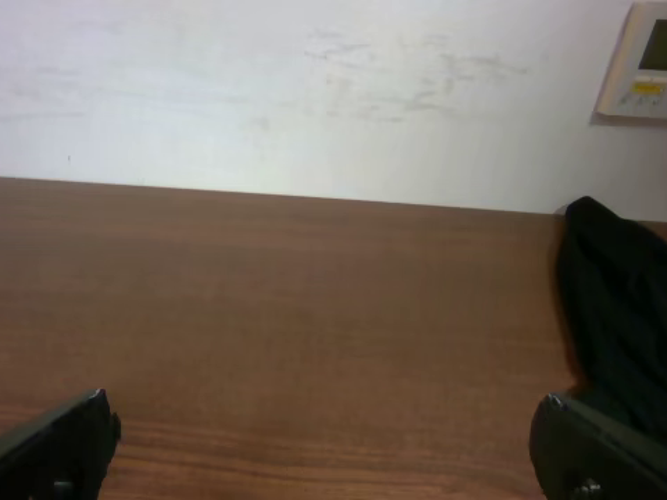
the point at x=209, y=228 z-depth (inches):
20.9
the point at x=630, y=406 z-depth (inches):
12.5
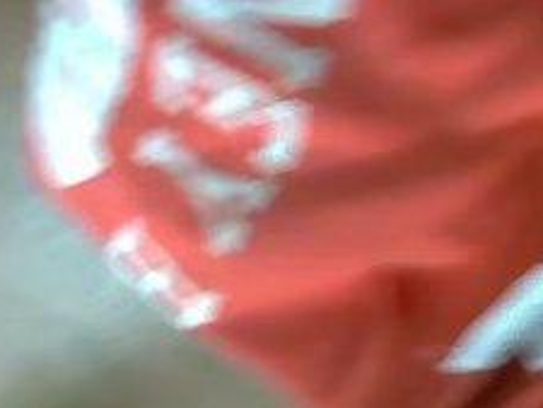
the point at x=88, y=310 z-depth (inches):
13.4
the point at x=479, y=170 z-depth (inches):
7.9
